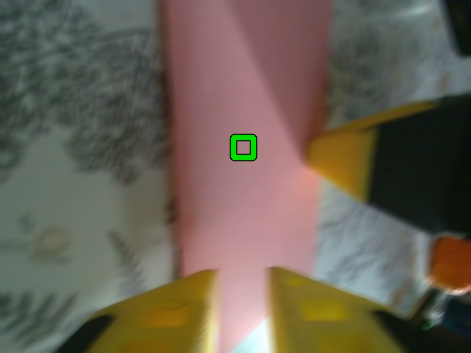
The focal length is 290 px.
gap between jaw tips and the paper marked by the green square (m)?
0.056 metres
